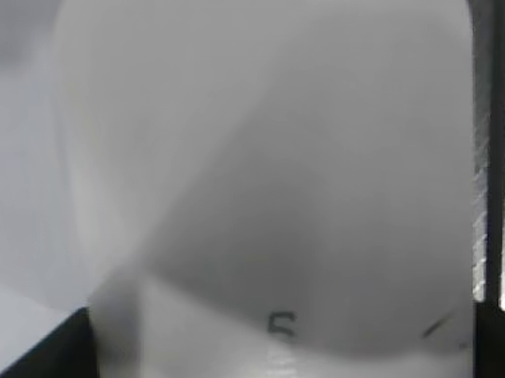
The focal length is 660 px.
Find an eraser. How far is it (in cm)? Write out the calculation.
Position in the image: (275, 248)
Endpoints: (88, 245), (472, 239)
Size in pixels = √((472 − 88)² + (245 − 239)²) = 384 px
True size ≈ 5.8 cm
Distance = focal length × true size ÷ size in pixels = 660 × 5.8 ÷ 384 = 10.0 cm
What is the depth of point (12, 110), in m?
0.127
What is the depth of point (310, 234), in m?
0.099
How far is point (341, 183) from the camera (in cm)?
9.7
